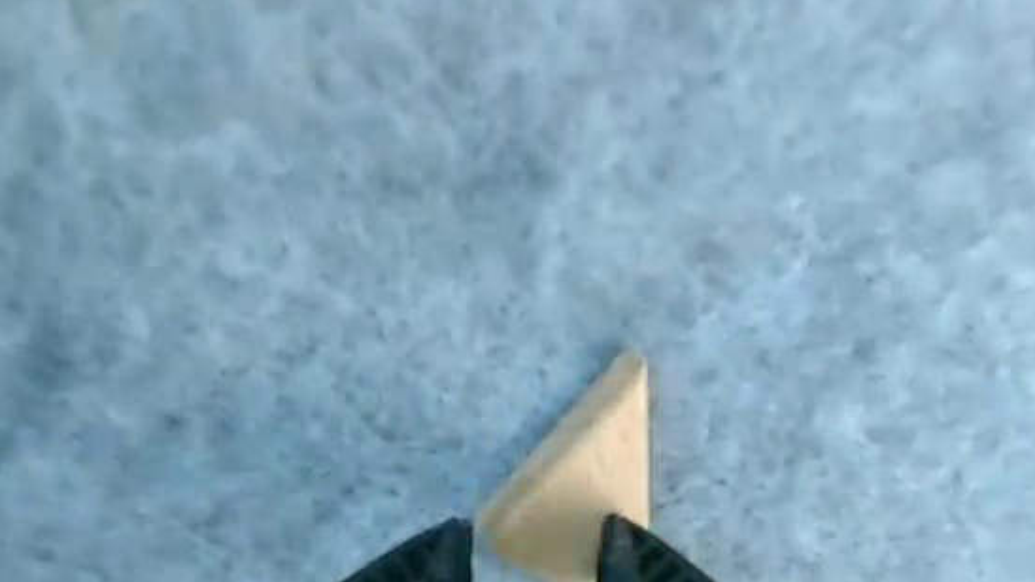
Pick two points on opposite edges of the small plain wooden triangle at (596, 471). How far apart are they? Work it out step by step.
Real size ≈ 3.1 cm
Edge pixels: (527, 571), (648, 398)
Apparent size = √((648 − 527)² + (571 − 398)²) = 211 px
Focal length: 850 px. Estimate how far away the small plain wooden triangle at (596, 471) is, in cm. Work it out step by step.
Distance from the camera = focal length × real size ÷ apparent size = 850 × 3.1 ÷ 211 = 12.5 cm
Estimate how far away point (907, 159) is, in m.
0.105
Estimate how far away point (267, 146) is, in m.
0.104
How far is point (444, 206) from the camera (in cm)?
10.7
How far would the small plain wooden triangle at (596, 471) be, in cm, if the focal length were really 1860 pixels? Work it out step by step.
Distance from the camera = focal length × real size ÷ apparent size = 1860 × 3.1 ÷ 211 = 27.3 cm
